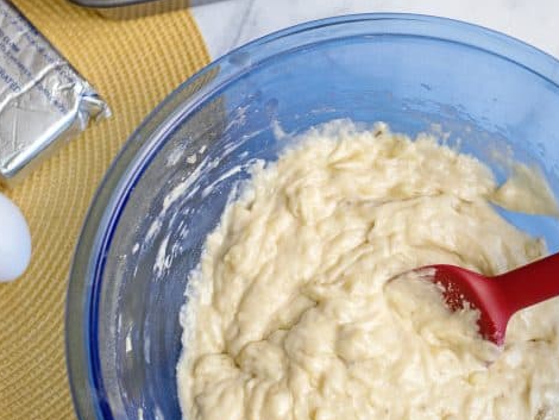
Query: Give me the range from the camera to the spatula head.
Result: That's 584 millimetres.
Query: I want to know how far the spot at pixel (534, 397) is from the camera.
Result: Its depth is about 600 millimetres.
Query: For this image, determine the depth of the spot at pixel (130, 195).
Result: That's 583 millimetres.
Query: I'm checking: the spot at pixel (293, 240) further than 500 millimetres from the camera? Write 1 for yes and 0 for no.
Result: 1
